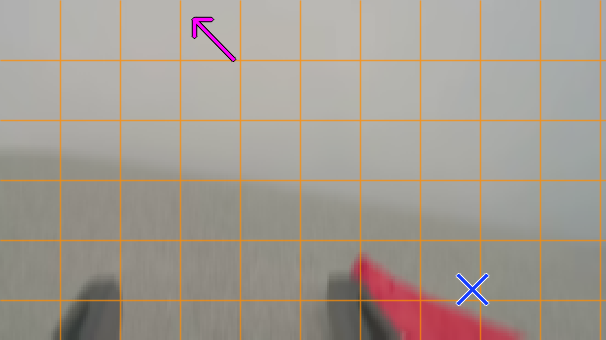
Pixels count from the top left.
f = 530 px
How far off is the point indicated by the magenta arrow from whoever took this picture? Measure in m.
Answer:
0.572 m
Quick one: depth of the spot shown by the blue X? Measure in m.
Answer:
0.349 m
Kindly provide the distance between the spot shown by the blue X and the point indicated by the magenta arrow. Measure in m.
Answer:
0.400 m
